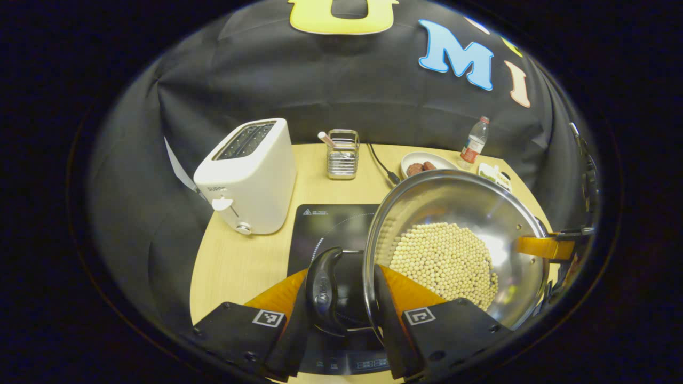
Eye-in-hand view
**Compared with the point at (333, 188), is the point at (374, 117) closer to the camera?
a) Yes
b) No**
b) No

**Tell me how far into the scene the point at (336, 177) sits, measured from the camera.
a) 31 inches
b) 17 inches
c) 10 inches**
b) 17 inches

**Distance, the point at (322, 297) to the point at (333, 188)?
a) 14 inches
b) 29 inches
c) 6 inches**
a) 14 inches

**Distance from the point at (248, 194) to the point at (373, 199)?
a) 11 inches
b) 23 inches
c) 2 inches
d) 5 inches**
a) 11 inches

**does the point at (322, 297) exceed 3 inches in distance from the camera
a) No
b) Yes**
b) Yes

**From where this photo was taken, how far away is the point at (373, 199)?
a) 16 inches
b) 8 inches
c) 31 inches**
a) 16 inches

